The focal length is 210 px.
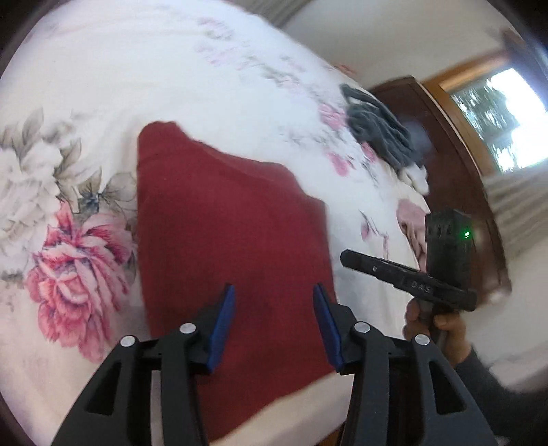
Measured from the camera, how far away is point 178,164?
0.18 metres

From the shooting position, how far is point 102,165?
0.478 feet

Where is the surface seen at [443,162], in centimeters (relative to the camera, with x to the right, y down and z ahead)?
(107.8, -45.2, 95.7)

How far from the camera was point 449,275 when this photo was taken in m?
0.17

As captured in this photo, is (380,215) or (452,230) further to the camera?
(380,215)

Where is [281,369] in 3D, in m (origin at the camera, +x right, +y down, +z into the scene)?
(0.008, 0.134, 0.177)

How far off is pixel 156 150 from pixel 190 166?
1.64 inches

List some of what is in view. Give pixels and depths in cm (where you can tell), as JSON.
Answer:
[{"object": "flower-printed bed", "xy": [144, 78], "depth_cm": 21.1}, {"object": "dark red knitted garment", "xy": [233, 246], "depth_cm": 19.0}, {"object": "dark wooden headboard", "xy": [455, 151]}]

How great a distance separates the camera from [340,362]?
0.198ft

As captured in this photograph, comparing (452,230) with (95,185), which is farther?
(452,230)

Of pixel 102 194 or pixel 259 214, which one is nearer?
pixel 102 194

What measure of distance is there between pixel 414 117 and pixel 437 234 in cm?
146.1

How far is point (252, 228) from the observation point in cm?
21.3

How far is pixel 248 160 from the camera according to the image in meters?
0.28

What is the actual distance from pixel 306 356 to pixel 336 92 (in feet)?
3.48

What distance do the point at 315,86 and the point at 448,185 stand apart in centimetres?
97.5

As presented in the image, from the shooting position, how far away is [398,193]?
0.81 metres

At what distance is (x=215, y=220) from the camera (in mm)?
188
